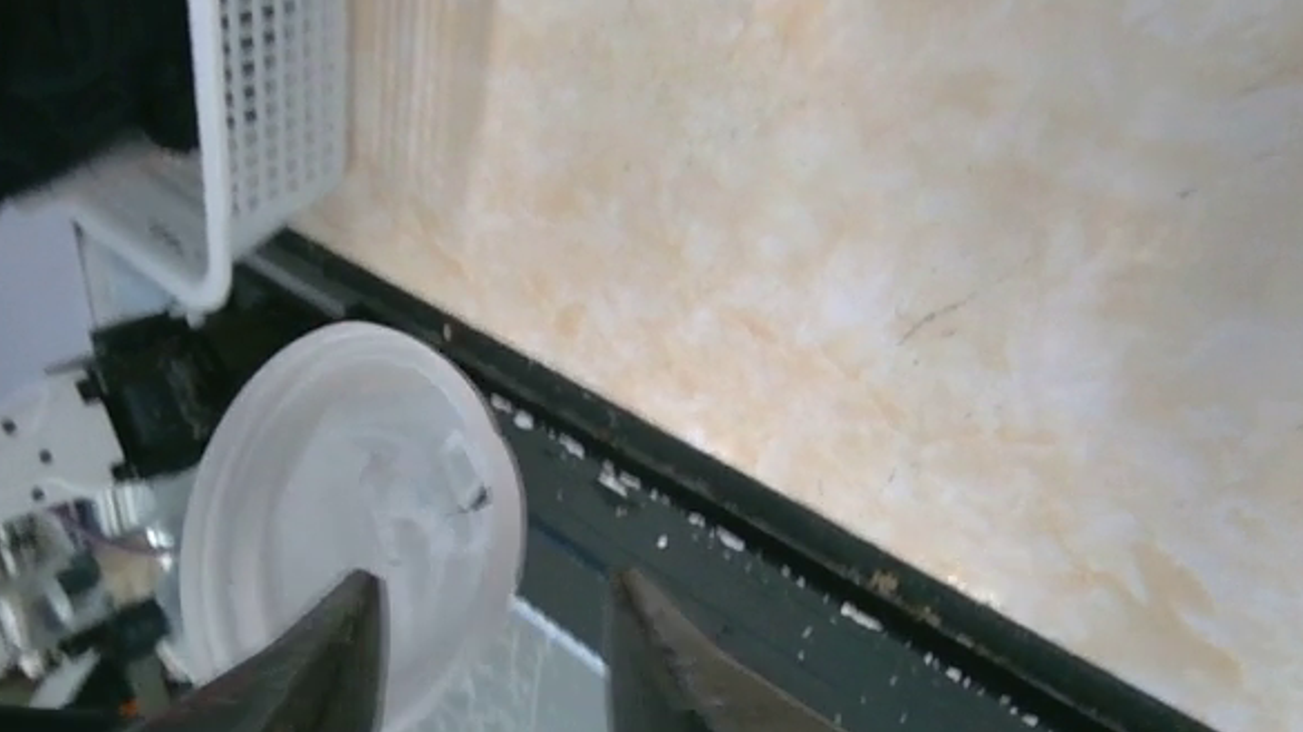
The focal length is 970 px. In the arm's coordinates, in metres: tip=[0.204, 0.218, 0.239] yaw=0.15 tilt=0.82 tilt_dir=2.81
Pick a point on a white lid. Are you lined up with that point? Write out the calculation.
White lid: pixel (358, 476)
Where the gripper would land if lowered vertically: (1021, 248)
Gap right in the image: about -0.061 m
Gap up in the image: about -0.016 m
Image right, in the arm's axes = (cos(yaw), sin(yaw)) = (cos(0.15), sin(0.15)) = (0.989, 0.149)
Image up, in the arm's axes = (-sin(yaw), cos(yaw)) = (-0.149, 0.989)
Move = gap right * image right + gap up * image up = -0.061 * (0.989, 0.149) + (-0.016) * (-0.149, 0.989) = (-0.058, -0.025) m
New position = tip + move = (0.204, 0.218) + (-0.058, -0.025) = (0.146, 0.193) m
Distance to move = sqrt((-0.058)^2 + (-0.025)^2) = 0.063 m
Lined up (within 0.02 m)? 0.063 >= 0.02, so no
